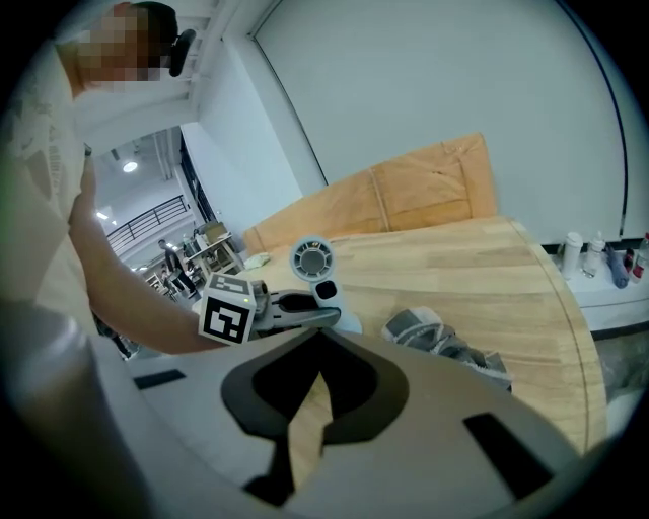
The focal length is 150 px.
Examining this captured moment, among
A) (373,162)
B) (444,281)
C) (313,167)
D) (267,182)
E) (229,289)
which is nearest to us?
(229,289)

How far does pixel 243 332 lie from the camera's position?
15.9cm

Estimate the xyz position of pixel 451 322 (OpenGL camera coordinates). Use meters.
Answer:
(0.187, -0.097, -0.173)

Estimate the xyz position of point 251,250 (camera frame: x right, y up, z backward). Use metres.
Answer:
(-0.814, 0.059, -1.664)

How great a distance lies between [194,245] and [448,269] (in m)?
2.109

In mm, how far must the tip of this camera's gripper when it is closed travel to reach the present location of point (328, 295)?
120

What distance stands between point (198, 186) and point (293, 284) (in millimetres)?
5133

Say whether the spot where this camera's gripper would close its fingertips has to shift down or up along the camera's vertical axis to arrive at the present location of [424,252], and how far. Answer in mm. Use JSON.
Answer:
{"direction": "up", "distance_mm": 61}

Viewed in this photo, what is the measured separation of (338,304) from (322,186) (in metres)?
0.935

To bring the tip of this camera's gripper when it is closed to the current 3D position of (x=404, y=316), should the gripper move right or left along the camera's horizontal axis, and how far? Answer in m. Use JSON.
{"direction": "right", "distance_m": 0.112}

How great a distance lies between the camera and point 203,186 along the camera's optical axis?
2.170 meters

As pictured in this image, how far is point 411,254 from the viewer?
37.8 cm

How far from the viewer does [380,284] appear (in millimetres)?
329

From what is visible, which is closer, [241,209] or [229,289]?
[229,289]

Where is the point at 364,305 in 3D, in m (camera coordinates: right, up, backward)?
(0.083, -0.099, -0.292)

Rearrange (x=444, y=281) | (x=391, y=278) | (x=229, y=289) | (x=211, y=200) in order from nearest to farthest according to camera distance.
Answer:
(x=229, y=289) → (x=444, y=281) → (x=391, y=278) → (x=211, y=200)

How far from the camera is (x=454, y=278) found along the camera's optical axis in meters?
0.240

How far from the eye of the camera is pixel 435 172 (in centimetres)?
40.8

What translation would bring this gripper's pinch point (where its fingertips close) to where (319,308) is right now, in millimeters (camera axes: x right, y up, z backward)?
(2, -26, -117)

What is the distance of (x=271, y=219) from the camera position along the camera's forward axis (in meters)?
1.141

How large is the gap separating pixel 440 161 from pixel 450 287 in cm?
42.4

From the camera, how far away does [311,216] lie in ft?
2.805

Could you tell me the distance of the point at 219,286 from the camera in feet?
0.546

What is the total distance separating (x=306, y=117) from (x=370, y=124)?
1.463 feet

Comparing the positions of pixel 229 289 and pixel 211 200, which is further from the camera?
pixel 211 200

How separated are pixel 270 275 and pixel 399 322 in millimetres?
628
